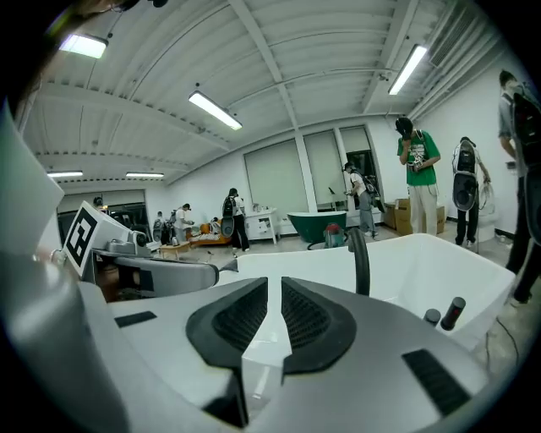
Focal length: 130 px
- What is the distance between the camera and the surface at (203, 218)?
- 431 centimetres
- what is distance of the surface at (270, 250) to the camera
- 271 centimetres
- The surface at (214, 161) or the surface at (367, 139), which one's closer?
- the surface at (367, 139)
